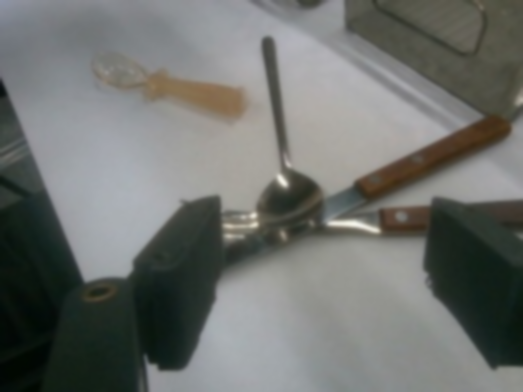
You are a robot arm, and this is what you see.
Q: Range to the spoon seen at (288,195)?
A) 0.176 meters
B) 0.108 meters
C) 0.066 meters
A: A
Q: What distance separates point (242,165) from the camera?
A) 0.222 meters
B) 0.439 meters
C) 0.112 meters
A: A
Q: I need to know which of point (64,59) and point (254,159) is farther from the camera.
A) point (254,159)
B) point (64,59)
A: B
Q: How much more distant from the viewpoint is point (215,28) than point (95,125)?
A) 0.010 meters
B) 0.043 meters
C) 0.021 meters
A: B
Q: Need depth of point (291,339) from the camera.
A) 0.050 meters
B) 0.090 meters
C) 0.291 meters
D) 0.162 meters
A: D
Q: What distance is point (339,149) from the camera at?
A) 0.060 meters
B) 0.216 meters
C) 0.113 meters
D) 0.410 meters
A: B
